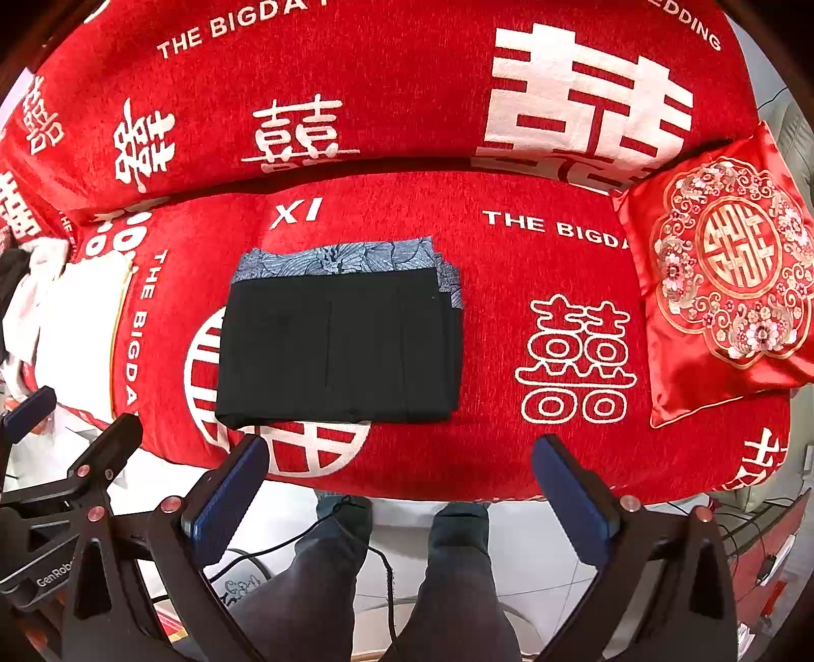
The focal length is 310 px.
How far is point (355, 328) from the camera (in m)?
0.326
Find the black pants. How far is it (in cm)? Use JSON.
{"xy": [339, 351], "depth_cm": 32.3}
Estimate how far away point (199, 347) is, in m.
0.420
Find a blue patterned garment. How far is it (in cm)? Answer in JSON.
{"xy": [336, 260], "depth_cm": 34.6}
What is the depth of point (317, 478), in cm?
40.0
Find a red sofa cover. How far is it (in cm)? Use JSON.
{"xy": [507, 447], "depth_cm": 36.3}
